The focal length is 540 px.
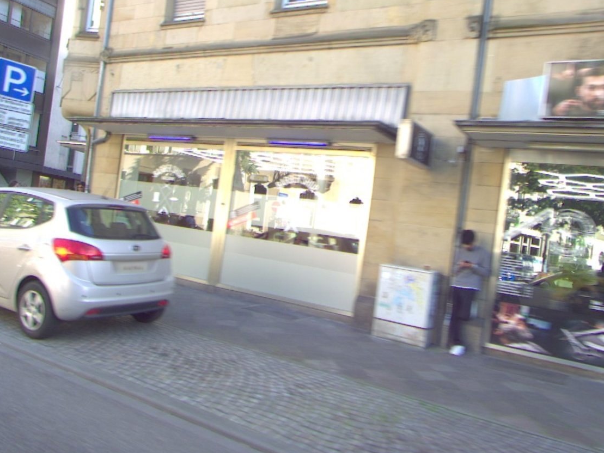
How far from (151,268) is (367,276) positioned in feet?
11.5

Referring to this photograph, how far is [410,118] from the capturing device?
831 cm

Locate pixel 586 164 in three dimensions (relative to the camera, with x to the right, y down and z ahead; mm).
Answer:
(3734, -776, 7023)

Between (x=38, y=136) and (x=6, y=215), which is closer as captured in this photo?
(x=6, y=215)

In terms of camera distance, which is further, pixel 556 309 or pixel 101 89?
pixel 101 89

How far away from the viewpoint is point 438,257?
7.86m

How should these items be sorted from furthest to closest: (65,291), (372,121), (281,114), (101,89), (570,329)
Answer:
1. (101,89)
2. (281,114)
3. (372,121)
4. (570,329)
5. (65,291)

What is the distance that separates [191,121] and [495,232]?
524 centimetres

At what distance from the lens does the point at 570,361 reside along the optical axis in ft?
22.9

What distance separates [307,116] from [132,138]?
4456mm

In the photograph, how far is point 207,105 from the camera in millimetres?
10381

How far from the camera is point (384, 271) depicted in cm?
788

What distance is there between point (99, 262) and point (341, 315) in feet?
13.4

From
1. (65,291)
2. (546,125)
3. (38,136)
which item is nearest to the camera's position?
(65,291)

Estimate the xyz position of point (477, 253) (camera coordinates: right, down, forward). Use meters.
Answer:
(2.45, 0.36, 7.45)

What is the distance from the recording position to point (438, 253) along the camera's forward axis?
785 cm

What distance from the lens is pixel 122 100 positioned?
1168 centimetres

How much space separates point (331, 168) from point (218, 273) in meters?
3.56

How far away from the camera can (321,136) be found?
28.4 feet

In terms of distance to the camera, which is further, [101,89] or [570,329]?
[101,89]

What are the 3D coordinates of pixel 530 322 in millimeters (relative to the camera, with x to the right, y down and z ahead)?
(3090, 1245, 7235)

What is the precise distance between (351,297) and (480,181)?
2628mm

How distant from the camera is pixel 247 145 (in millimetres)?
9938
